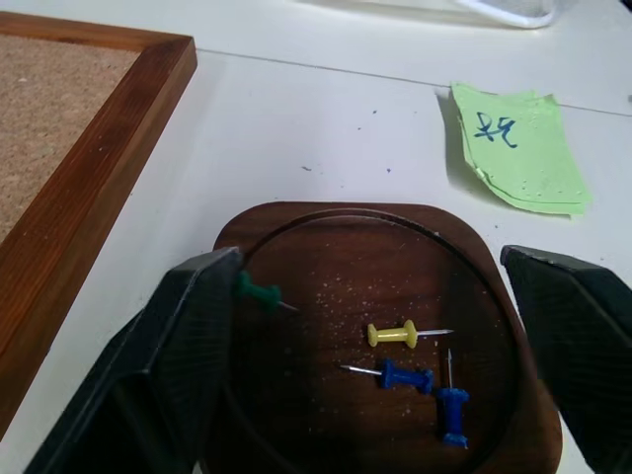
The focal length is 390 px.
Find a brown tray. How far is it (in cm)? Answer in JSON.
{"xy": [356, 266], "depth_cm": 14.8}
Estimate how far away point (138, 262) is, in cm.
13.6
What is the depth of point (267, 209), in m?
0.153
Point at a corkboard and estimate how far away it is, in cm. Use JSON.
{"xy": [55, 84], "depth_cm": 18.4}
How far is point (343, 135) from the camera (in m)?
0.203
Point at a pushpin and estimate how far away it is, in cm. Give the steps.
Position in the image: (407, 333)
Endpoints: (367, 332), (436, 335)
Span in pixels = sqrt((436 - 367)**2 + (335 - 332)**2) = 69 px
True span ~ 2.5 cm
Depth = focal length * true span / span in pixels = 390 * 2.5 / 69 = 14.1 cm
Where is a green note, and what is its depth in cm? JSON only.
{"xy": [516, 150], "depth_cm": 20.4}
